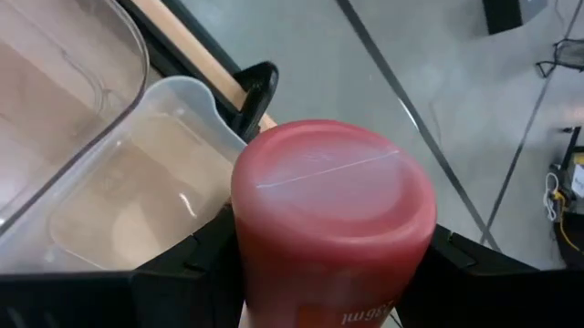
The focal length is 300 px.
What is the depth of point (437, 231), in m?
0.075
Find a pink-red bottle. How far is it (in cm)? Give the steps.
Location: (333, 199)
Edges: (236, 224), (434, 224)
Size in the image = 434 - 236 = 198 px
True size: about 4.3 cm
Depth = focal length * true size / size in the image = 300 * 4.3 / 198 = 6.5 cm
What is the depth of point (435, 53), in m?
1.889
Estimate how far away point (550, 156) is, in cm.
305.5
